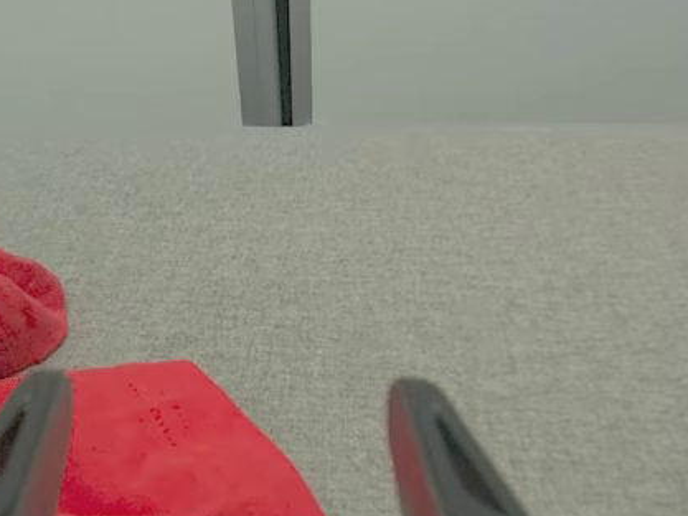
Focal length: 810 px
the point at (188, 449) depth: 16.7cm
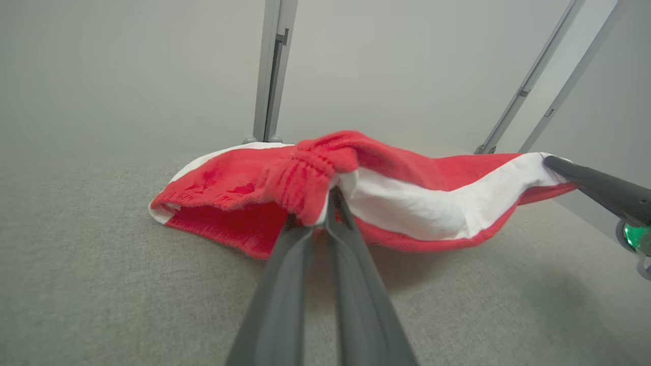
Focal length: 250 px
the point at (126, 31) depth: 40.3cm
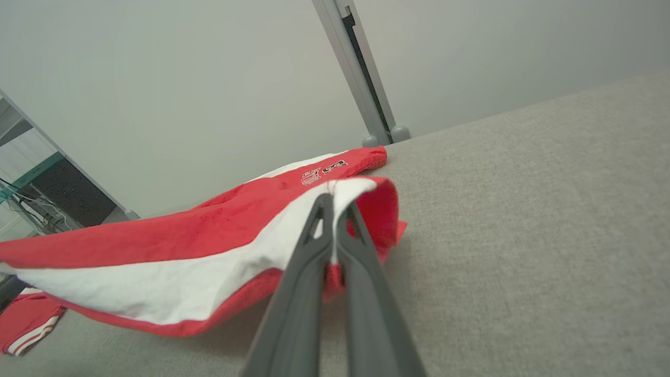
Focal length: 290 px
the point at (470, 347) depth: 13.9cm
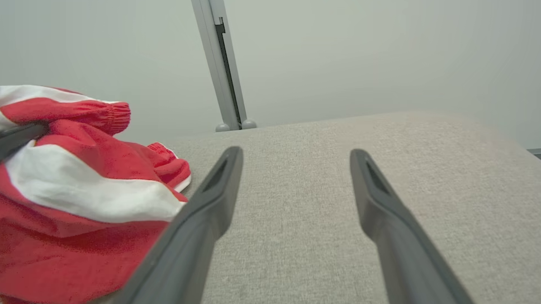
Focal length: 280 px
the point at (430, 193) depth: 24.4cm
